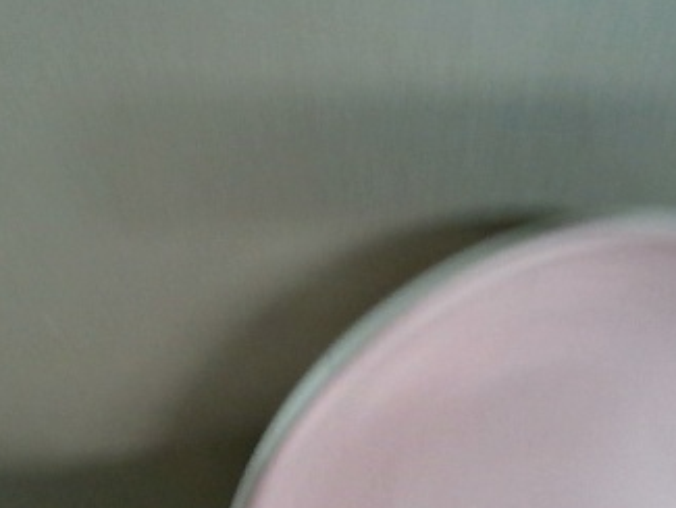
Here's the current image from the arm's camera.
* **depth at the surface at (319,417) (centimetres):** 17
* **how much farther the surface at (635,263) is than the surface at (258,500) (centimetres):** 3
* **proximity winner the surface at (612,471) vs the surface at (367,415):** surface at (367,415)
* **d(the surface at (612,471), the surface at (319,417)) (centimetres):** 9
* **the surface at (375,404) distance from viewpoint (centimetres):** 19
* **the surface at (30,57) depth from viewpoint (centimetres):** 18
